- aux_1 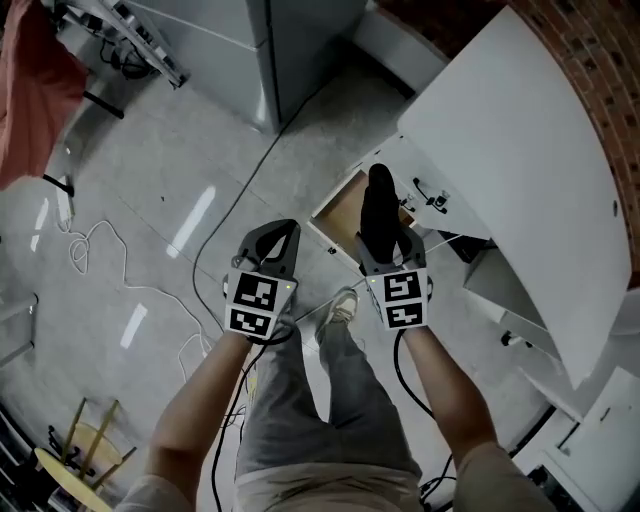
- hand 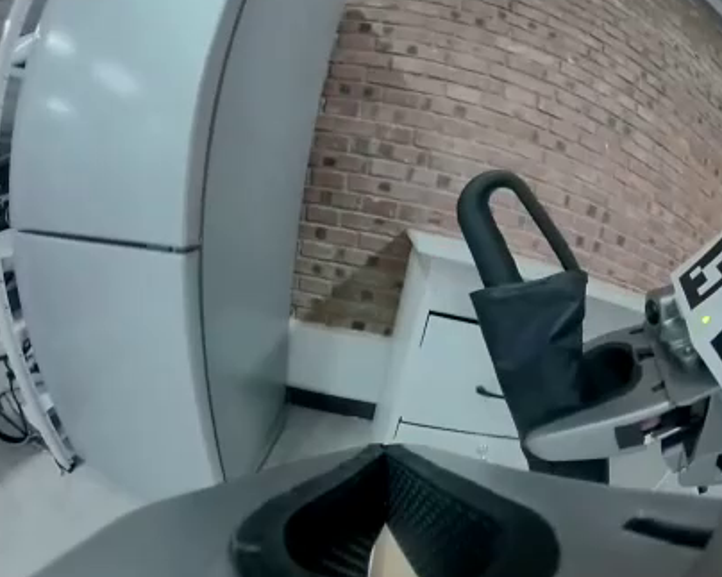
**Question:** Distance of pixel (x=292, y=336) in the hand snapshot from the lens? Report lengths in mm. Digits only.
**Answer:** 968

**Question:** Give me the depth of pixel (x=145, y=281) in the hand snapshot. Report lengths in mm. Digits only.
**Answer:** 320

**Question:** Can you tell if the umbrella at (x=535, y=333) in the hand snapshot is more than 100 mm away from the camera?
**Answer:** yes

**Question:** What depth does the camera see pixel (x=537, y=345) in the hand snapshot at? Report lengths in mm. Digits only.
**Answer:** 154

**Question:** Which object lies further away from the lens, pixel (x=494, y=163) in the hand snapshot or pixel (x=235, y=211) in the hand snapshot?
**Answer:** pixel (x=494, y=163) in the hand snapshot

